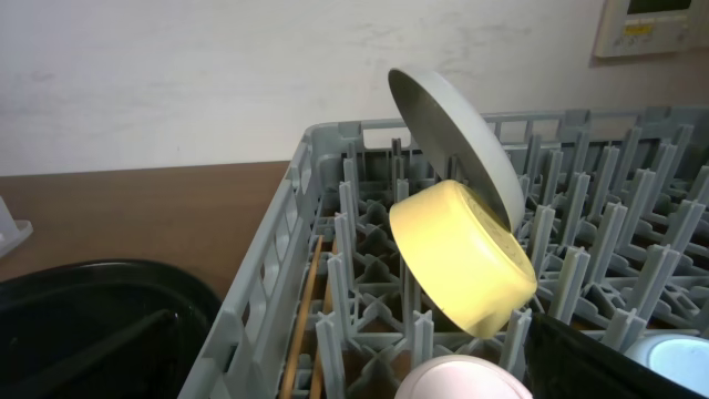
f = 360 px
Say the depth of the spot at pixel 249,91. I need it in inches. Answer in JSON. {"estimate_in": 23.1}
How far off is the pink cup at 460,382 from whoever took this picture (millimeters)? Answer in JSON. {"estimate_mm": 144}
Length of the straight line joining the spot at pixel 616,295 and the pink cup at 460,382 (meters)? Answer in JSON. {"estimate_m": 0.232}
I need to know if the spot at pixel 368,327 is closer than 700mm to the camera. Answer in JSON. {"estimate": true}
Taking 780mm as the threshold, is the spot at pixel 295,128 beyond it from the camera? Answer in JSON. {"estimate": false}
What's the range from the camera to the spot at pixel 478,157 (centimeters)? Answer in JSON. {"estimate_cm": 25.1}
